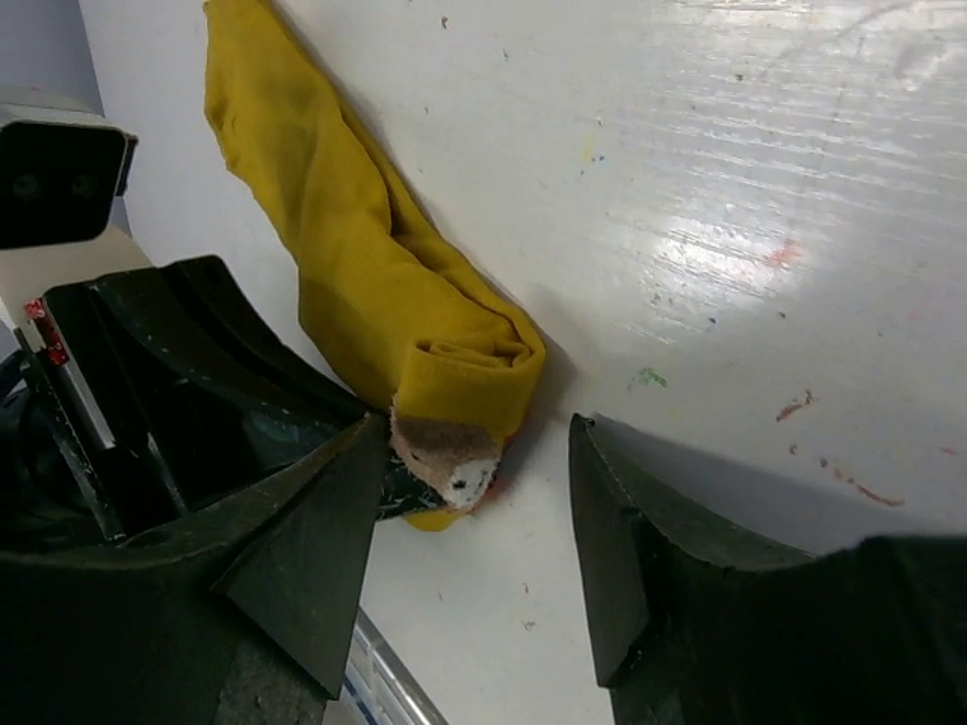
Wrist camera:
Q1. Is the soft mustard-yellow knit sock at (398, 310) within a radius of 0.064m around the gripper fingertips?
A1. Yes

